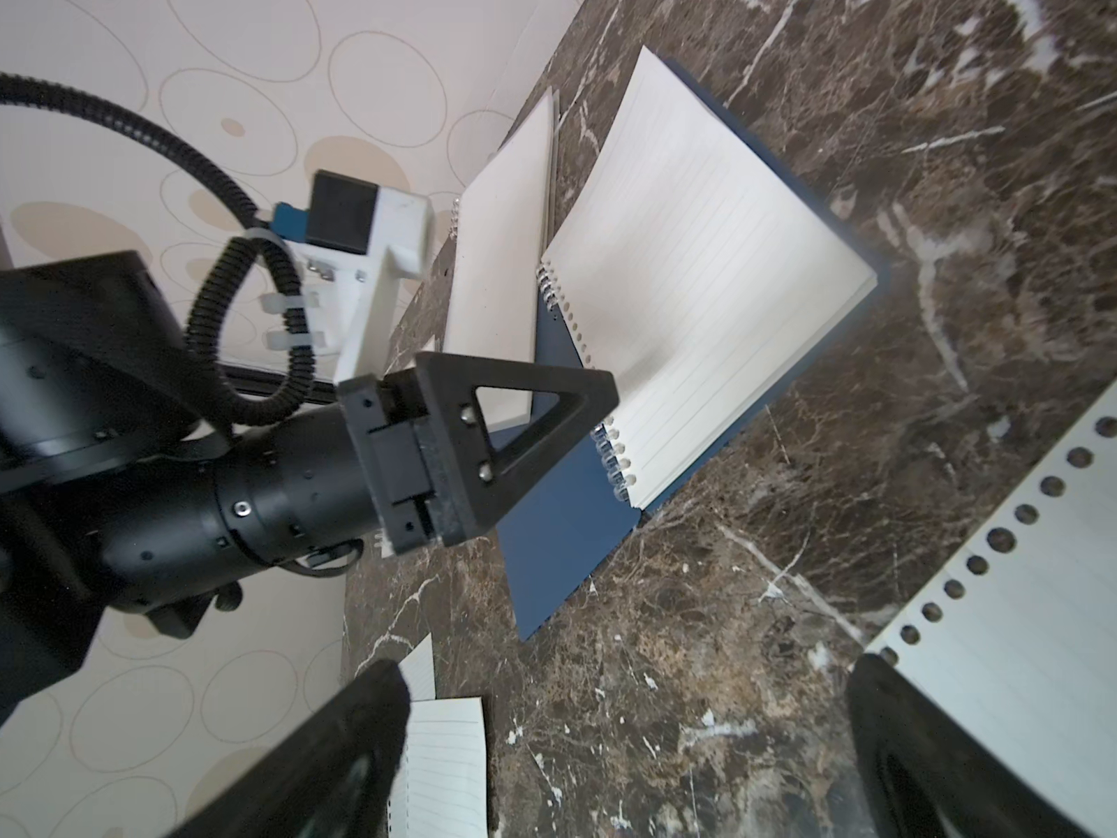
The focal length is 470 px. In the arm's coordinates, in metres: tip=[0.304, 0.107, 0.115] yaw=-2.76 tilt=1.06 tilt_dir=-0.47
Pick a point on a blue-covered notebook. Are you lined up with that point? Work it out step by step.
Blue-covered notebook: at (705, 274)
Spot straight below the gripper: (861, 628)
Error right in the picture ~ -0.058 m
Error up in the picture ~ 0.149 m
Picture right, in the arm's axes = (cos(yaw), sin(yaw)) = (cos(-2.76), sin(-2.76)) = (-0.928, -0.372)
Picture up, in the arm's axes = (-sin(yaw), cos(yaw)) = (0.372, -0.928)
Move = error right * picture right + error up * picture up = -0.058 * (-0.928, -0.372) + 0.149 * (0.372, -0.928) = (0.109, -0.117) m
New position = tip + move = (0.304, 0.107) + (0.109, -0.117) = (0.413, -0.010) m
Length of the move = sqrt(0.109**2 + (-0.117)**2) = 0.160 m
Lined up (within 0.02 m)? 0.160 >= 0.02, so no
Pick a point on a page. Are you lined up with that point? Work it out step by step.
Page: at (505, 199)
Spot straight below the gripper: (861, 628)
Error right in the picture ~ -0.273 m
Error up in the picture ~ 0.309 m
Picture right, in the arm's axes = (cos(yaw), sin(yaw)) = (cos(-2.76), sin(-2.76)) = (-0.928, -0.372)
Picture up, in the arm's axes = (-sin(yaw), cos(yaw)) = (0.372, -0.928)
Move = error right * picture right + error up * picture up = -0.273 * (-0.928, -0.372) + 0.309 * (0.372, -0.928) = (0.368, -0.185) m
New position = tip + move = (0.304, 0.107) + (0.368, -0.185) = (0.672, -0.078) m
Length of the move = sqrt(0.368**2 + (-0.185)**2) = 0.412 m
Lined up (within 0.02 m)? 0.412 >= 0.02, so no
